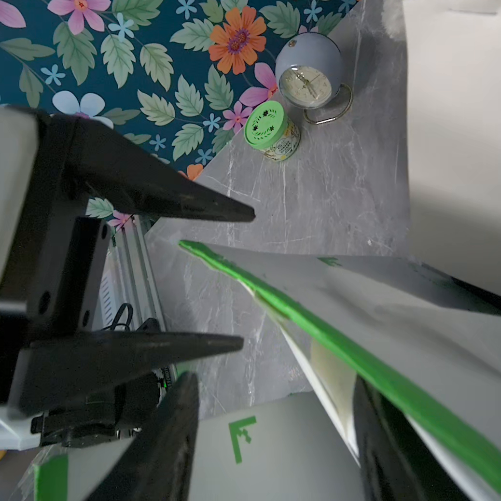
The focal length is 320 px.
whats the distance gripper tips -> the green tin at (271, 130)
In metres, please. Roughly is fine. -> about 0.38 metres
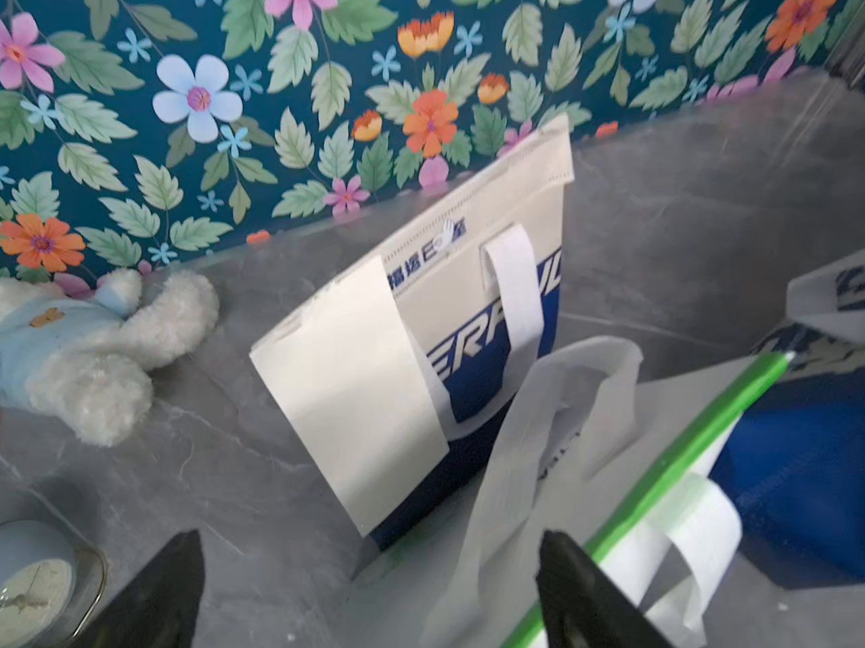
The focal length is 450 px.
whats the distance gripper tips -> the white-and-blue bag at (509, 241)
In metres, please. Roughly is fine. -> about 0.19 metres
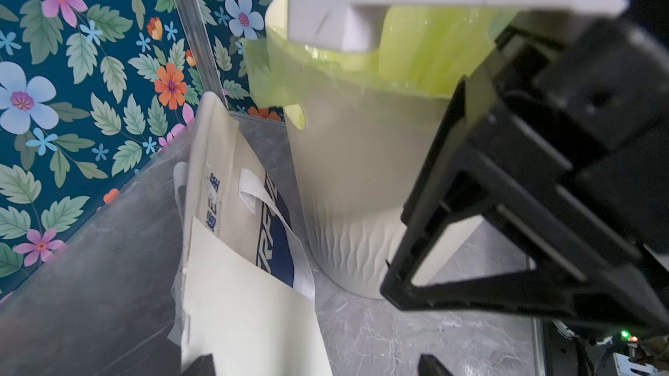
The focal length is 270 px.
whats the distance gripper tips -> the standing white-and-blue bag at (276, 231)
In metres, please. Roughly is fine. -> about 0.18 metres
